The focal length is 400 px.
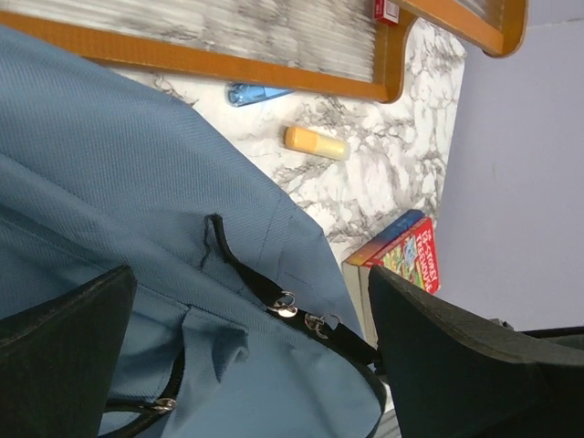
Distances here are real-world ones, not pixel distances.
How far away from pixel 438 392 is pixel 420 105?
2.116 ft

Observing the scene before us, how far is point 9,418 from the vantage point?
7.2cm

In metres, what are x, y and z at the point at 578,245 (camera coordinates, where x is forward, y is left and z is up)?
(0.678, -0.474, -0.045)

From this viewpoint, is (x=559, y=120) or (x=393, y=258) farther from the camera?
(x=559, y=120)

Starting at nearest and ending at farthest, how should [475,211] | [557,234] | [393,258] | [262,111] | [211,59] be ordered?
[211,59] < [262,111] < [393,258] < [557,234] < [475,211]

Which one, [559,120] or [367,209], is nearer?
[367,209]

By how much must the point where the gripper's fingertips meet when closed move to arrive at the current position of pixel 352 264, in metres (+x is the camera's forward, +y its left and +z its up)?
(0.399, -0.098, -0.042)

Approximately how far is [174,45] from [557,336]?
297 millimetres

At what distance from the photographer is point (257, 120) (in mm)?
397

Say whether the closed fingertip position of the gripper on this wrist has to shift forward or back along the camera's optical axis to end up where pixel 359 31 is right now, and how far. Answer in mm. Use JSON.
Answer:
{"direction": "forward", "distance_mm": 358}

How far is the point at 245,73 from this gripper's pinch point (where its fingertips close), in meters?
0.249

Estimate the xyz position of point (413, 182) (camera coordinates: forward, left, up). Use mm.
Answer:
(688, -207, 63)

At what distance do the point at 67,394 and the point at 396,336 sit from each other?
0.296 feet

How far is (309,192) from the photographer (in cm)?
47.7

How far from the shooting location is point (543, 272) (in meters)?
0.705

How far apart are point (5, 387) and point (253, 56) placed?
363 mm

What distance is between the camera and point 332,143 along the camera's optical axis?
1.547 feet

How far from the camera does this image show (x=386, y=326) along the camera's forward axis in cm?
12.7

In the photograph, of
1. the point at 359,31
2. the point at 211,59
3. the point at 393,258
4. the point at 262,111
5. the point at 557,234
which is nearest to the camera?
the point at 211,59

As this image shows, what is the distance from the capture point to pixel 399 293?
11.5 cm

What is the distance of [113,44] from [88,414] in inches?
9.39

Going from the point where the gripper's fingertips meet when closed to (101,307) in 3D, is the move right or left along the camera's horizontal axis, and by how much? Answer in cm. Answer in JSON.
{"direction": "left", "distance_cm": 4.1}

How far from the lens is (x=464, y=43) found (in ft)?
2.547

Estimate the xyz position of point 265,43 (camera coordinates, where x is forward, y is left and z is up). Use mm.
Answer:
(390, 26, 174)

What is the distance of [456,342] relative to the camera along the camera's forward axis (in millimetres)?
82

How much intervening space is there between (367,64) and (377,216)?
219mm

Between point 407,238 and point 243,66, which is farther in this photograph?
point 407,238
